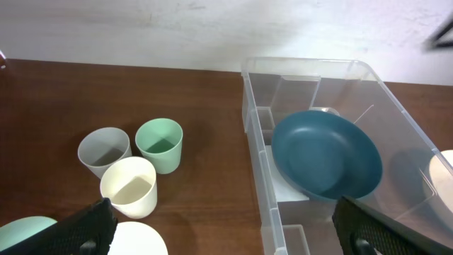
Q: Robot, how far are your fingertips from the white plate near (137, 240) in cm?
A: 29.3
Q: Quick sanity check: is the green cup closer than 70 cm to the end effector tips?
A: yes
